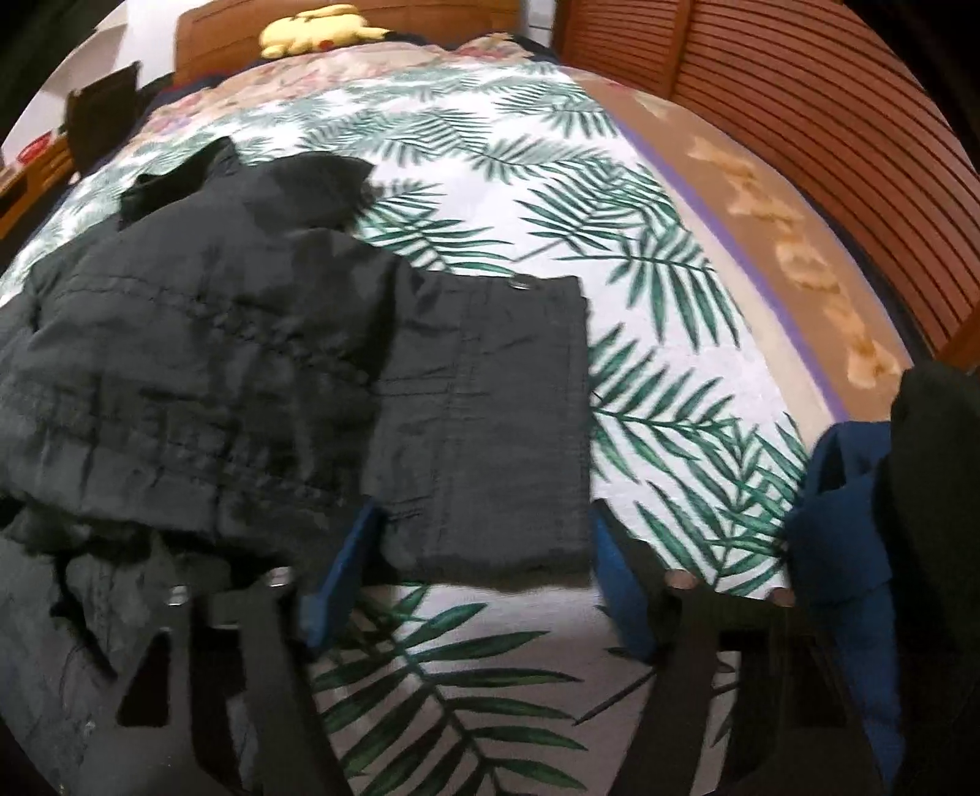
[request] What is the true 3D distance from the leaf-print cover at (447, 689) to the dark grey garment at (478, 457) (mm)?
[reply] Roughly 75 millimetres in a straight line.
